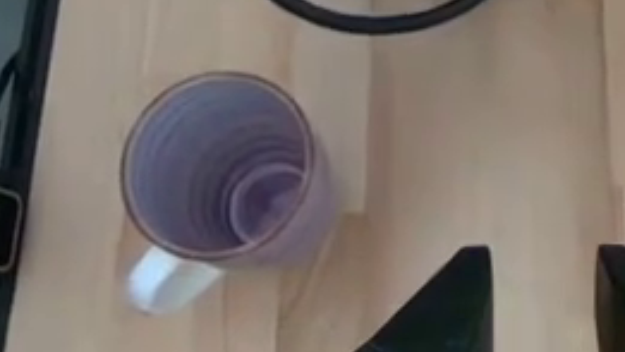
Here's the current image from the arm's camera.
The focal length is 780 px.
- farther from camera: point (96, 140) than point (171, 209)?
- yes
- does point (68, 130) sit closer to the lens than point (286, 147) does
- no
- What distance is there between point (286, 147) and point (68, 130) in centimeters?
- approx. 14.5cm
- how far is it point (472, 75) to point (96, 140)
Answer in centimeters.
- approx. 22.2cm
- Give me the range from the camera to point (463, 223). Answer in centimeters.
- approx. 42.4cm
